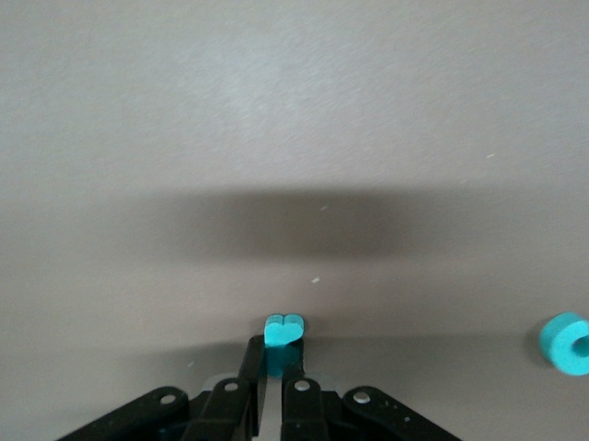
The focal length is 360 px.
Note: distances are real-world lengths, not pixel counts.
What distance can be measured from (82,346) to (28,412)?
44 mm

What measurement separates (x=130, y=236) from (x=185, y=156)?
0.042 m

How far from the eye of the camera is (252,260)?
151 mm

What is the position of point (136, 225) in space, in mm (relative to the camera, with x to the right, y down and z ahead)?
(-67, 0, 149)

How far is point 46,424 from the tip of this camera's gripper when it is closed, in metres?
0.112

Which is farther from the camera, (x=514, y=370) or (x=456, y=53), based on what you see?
(x=514, y=370)

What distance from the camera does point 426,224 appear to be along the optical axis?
0.147 m

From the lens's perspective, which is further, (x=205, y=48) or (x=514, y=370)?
(x=514, y=370)

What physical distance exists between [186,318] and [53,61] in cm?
11.6

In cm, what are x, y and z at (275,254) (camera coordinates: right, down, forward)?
(-0.9, 1.3, 15.0)

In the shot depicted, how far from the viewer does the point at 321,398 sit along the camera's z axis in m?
0.113

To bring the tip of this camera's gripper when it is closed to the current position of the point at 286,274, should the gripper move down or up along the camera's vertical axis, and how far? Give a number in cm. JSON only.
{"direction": "up", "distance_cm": 4.1}

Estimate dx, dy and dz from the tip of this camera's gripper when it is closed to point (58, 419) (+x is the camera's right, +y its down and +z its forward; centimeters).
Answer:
(-10.2, 2.9, 0.1)

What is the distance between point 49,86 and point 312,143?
106 mm

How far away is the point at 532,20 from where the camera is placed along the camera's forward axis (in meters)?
0.132

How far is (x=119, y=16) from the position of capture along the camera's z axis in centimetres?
13.4

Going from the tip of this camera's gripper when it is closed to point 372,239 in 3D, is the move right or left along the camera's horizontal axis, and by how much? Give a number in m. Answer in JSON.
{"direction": "right", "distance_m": 0.041}

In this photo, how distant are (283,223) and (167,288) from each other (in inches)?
2.27

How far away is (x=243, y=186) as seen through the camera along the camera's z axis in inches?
5.71

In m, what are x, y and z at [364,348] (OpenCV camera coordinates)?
(0.030, 0.055, 0.157)

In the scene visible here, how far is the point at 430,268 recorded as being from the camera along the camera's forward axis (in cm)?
15.0

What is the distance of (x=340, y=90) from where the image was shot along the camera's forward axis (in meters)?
0.138

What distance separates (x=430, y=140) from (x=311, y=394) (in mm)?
104

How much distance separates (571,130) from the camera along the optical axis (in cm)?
13.9
